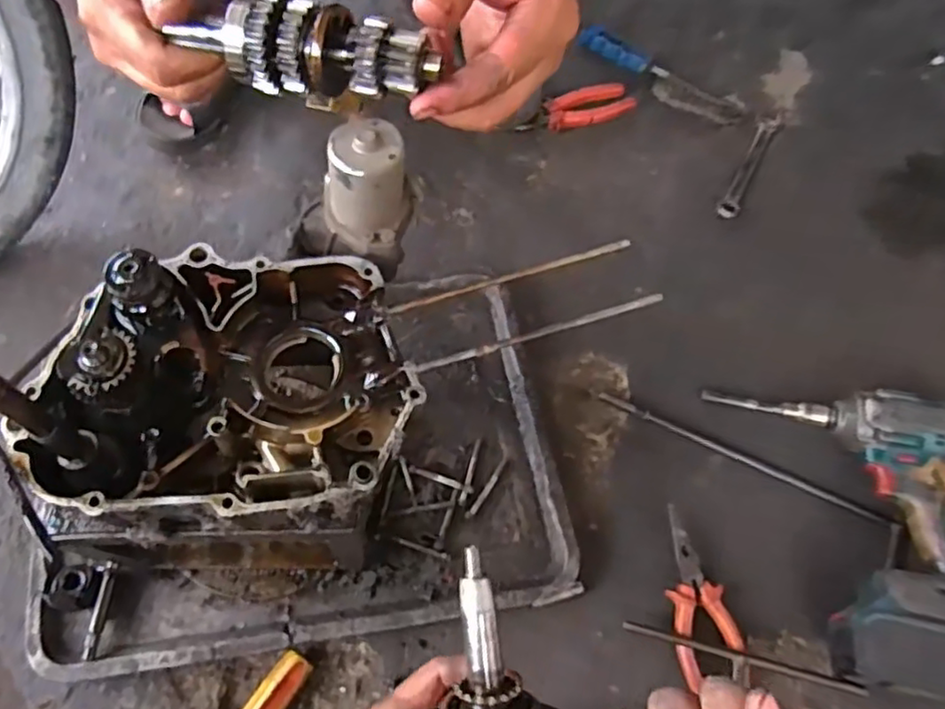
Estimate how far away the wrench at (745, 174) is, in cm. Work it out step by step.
Edges: (773, 117), (723, 219)
True size parallel to the image plane ≈ 13.8 cm
Apparent size = sqrt((773 - 723)^2 + (219 - 117)^2) = 114 px
Focal length ≈ 650 px
Distance from the camera = focal length * true size / apparent size = 650 * 13.8 / 114 = 78.7 cm
